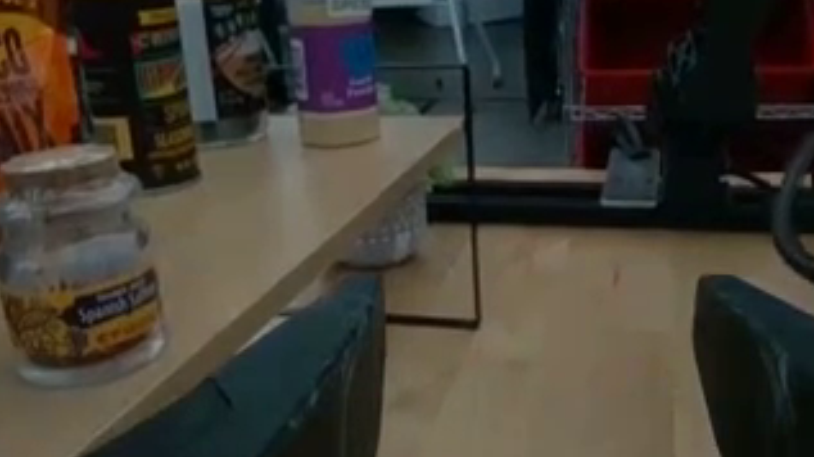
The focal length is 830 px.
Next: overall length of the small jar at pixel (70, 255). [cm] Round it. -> 6
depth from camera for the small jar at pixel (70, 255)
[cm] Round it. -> 21
